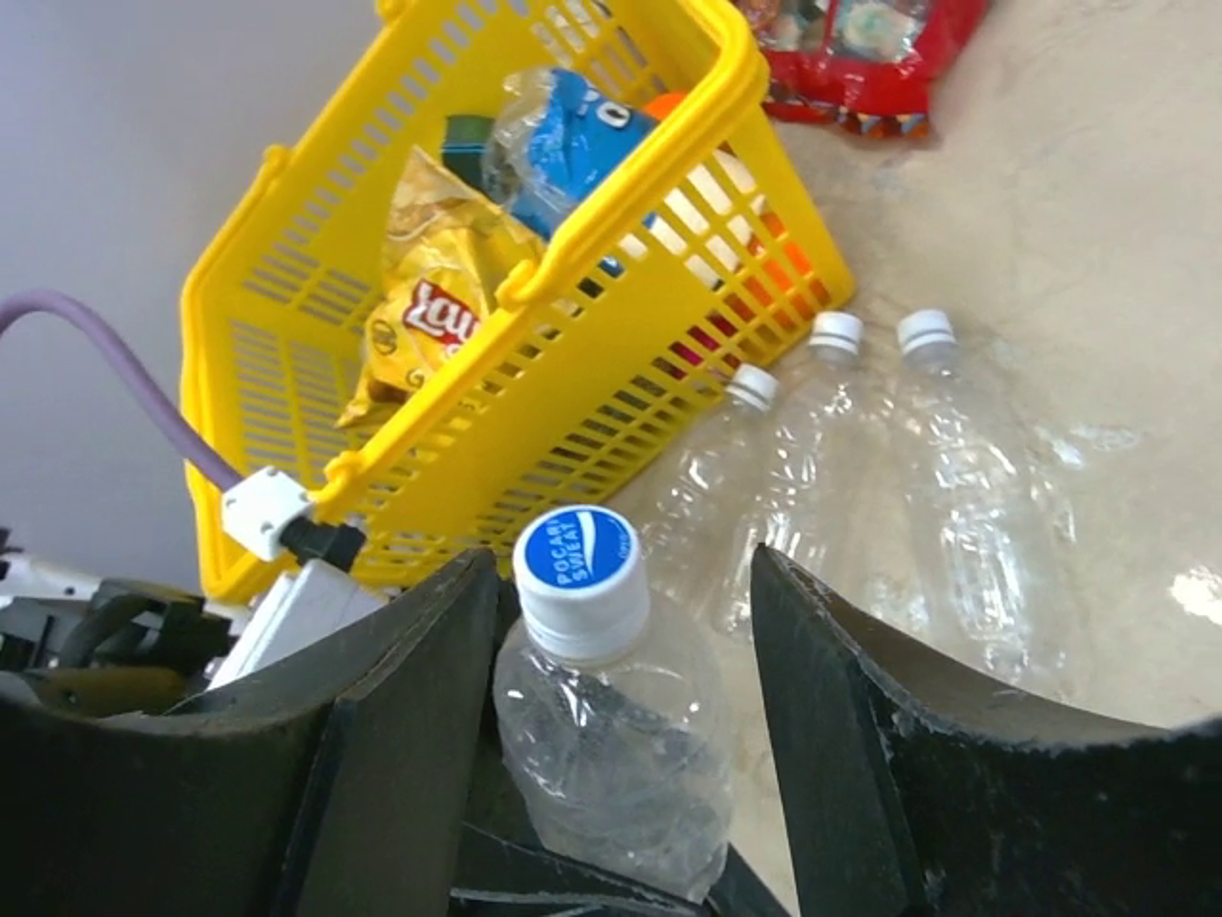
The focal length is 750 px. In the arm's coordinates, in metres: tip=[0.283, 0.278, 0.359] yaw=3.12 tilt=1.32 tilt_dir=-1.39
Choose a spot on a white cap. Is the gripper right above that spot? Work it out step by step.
White cap: pixel (579, 564)
Where the gripper would land: (1003, 687)
Offset right in the image ~ -0.018 m
Offset up in the image ~ 0.004 m
Image right, in the arm's axes = (cos(yaw), sin(yaw)) = (cos(3.12), sin(3.12)) = (-1.000, 0.022)
Image up, in the arm's axes = (-sin(yaw), cos(yaw)) = (-0.022, -1.000)
Move = offset right * image right + offset up * image up = -0.018 * (-1.000, 0.022) + 0.004 * (-0.022, -1.000) = (0.018, -0.004) m
Target = tip + move = (0.283, 0.278) + (0.018, -0.004) = (0.301, 0.274) m
Distance to move = sqrt(0.018**2 + (-0.004)**2) = 0.018 m
Lined up (within 0.02 m)? 0.018 < 0.02, so yes
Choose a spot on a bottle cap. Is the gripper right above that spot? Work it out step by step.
Bottle cap: pixel (837, 329)
Where the gripper would land: (1003, 687)
Offset right in the image ~ -0.050 m
Offset up in the image ~ 0.214 m
Image right, in the arm's axes = (cos(yaw), sin(yaw)) = (cos(3.12), sin(3.12)) = (-1.000, 0.022)
Image up, in the arm's axes = (-sin(yaw), cos(yaw)) = (-0.022, -1.000)
Move = offset right * image right + offset up * image up = -0.050 * (-1.000, 0.022) + 0.214 * (-0.022, -1.000) = (0.045, -0.215) m
Target = tip + move = (0.283, 0.278) + (0.045, -0.215) = (0.328, 0.063) m
Distance to move = sqrt(0.045**2 + (-0.215)**2) = 0.220 m
Lined up (within 0.02 m)? 0.220 >= 0.02, so no
